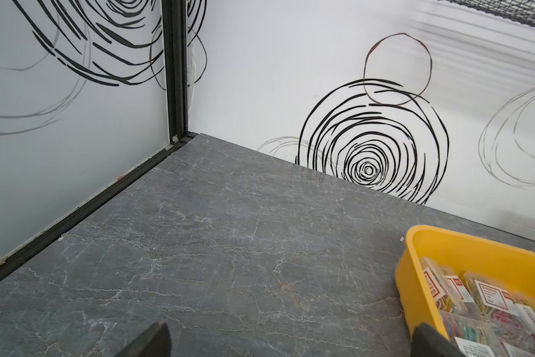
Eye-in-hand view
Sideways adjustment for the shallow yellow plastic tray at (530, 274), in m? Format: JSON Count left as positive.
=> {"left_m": -0.335}
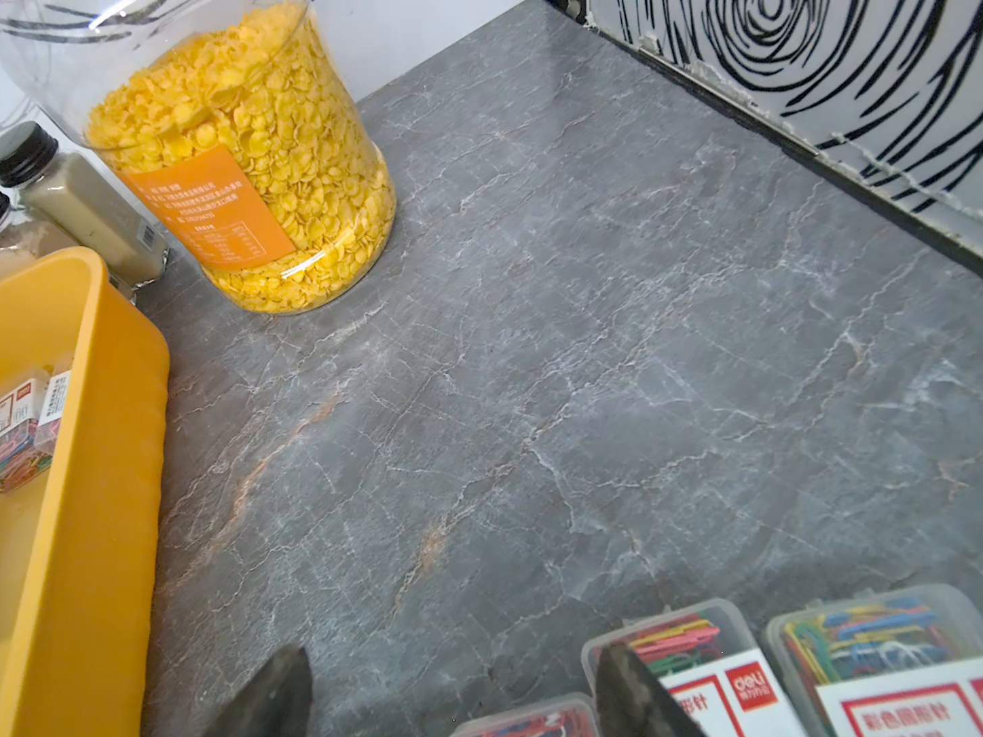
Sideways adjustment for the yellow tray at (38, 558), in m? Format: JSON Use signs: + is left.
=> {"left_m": 0.157}
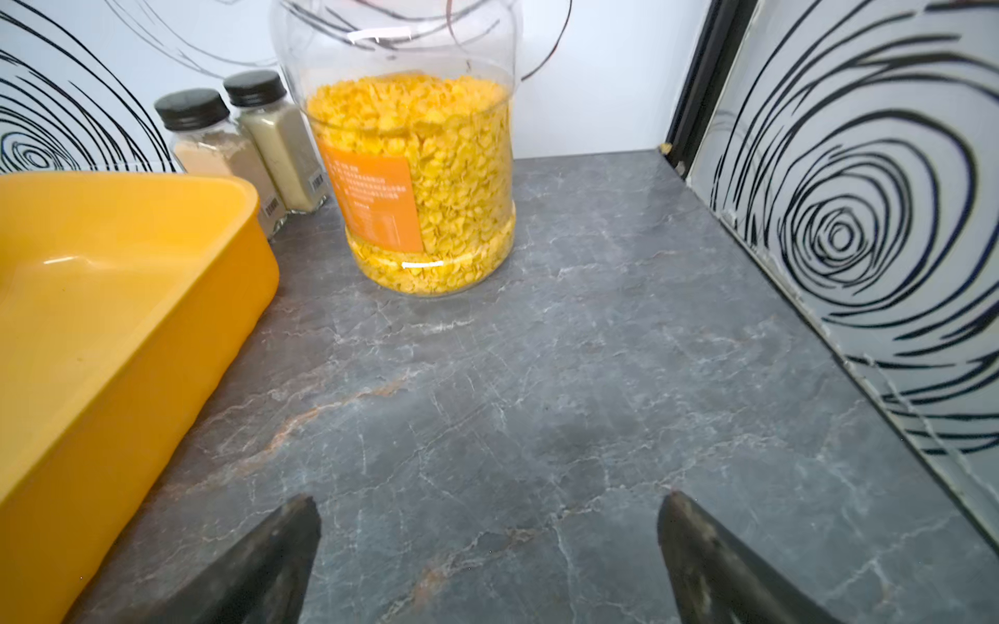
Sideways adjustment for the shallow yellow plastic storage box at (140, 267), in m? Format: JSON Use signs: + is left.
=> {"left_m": 0.284}
